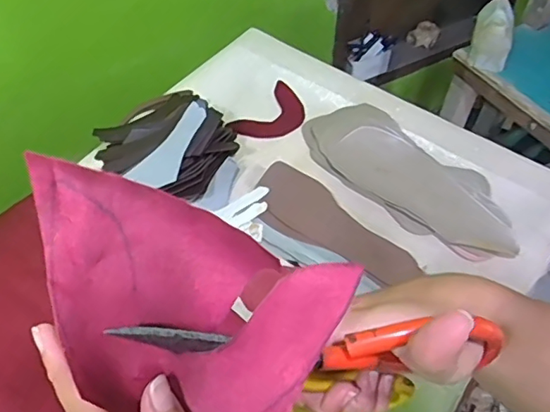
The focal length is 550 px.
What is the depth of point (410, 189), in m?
0.76
